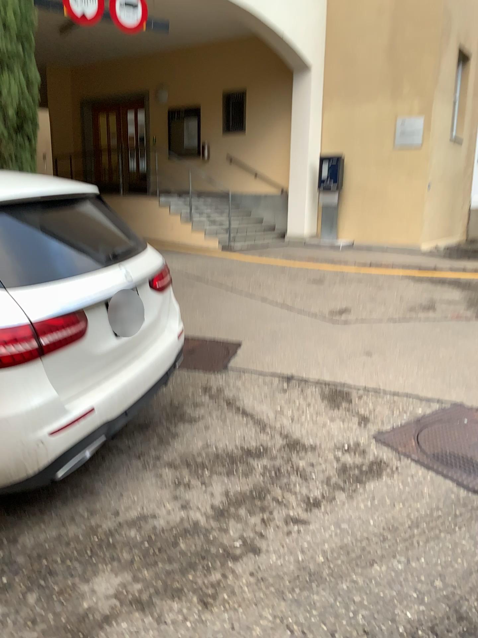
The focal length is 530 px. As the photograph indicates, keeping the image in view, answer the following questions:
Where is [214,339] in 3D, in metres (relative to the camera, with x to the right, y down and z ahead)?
(-0.20, 0.23, 4.43)

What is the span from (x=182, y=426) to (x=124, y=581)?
1200 mm

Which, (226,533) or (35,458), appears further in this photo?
(226,533)

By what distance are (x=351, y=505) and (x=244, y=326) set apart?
247 centimetres

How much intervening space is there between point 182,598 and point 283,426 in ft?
4.55

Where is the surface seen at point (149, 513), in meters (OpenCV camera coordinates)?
(-0.39, 0.88, 2.30)

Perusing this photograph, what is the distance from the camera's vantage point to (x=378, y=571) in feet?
6.50

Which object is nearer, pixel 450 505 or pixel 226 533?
pixel 226 533

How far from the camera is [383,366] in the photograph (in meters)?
3.99

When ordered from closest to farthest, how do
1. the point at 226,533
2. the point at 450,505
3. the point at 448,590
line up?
the point at 448,590, the point at 226,533, the point at 450,505

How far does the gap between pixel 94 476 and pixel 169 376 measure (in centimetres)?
108

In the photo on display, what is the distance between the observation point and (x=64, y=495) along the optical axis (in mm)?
2396

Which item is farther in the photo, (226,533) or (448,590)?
(226,533)

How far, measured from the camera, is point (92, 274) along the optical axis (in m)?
2.29

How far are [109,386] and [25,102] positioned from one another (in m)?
3.02

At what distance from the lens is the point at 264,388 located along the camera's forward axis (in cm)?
358

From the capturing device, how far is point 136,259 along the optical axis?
103 inches

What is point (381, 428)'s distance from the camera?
307 cm

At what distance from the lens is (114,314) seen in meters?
2.42

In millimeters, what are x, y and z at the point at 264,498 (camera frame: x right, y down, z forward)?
(118, 848, 2406)

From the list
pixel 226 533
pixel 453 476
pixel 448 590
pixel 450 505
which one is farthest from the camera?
pixel 453 476

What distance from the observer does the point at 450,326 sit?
4750 mm

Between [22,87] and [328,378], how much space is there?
3268 mm
